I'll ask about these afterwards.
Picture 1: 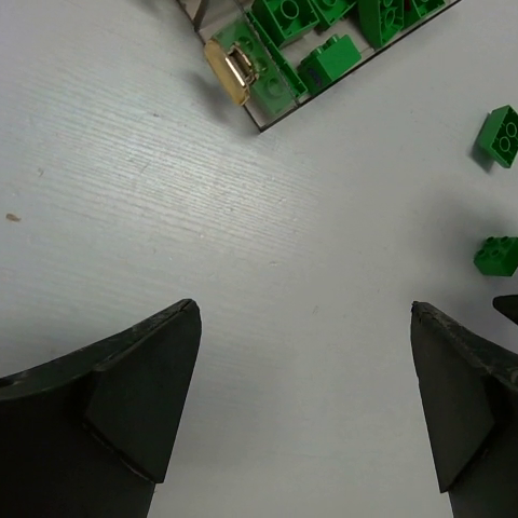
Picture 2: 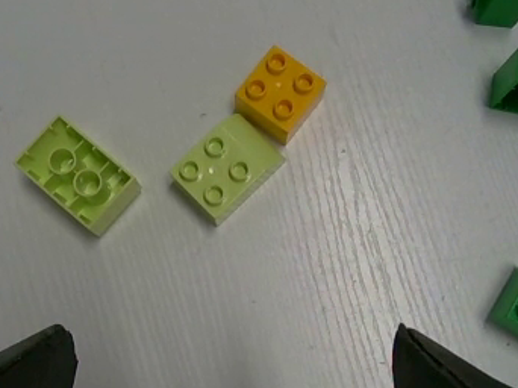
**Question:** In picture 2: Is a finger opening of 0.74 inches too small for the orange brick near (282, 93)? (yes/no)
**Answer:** yes

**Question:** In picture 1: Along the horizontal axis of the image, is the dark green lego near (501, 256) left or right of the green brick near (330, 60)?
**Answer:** right

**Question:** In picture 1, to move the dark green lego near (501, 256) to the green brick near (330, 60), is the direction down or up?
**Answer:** up

